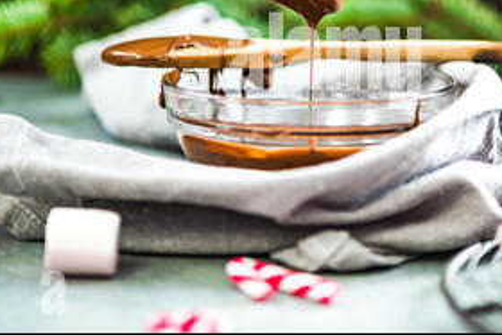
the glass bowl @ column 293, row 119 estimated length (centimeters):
11.2
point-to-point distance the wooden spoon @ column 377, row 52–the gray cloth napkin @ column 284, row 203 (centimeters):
12.4
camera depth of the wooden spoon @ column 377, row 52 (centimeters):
67.3
